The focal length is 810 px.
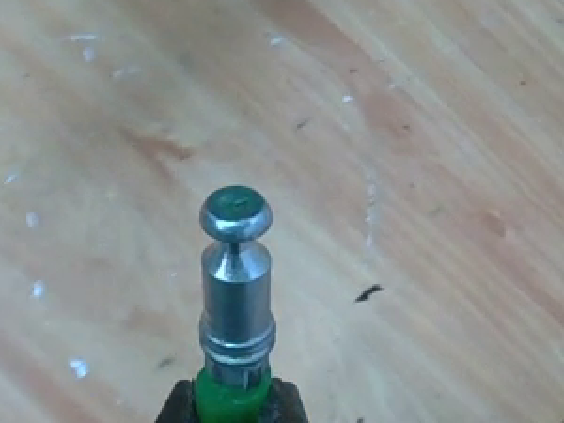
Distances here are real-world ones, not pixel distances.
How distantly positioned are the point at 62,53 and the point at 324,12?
0.277ft

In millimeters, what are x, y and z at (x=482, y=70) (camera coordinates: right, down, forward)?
(67, -46, 277)

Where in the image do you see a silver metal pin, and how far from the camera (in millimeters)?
(234, 275), 118 millimeters

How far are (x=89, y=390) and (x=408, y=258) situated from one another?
0.356 ft

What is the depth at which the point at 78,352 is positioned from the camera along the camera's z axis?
240mm

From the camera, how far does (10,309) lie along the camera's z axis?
0.239 meters

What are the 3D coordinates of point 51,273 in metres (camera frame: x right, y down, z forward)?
(-0.070, 0.019, 0.243)

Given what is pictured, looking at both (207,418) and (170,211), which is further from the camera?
(170,211)

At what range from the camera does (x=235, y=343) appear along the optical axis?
0.402 ft

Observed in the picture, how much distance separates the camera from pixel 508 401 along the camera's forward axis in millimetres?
259

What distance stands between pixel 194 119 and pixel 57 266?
6.2cm

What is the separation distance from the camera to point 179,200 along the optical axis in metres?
0.253

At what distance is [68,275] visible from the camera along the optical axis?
0.244 metres

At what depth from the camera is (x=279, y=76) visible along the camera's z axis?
26.5 centimetres

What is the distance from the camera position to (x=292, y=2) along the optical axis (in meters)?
0.270

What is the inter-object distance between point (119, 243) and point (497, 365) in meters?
0.127

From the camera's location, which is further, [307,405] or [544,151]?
[544,151]

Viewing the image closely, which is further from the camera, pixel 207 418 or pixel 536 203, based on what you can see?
pixel 536 203
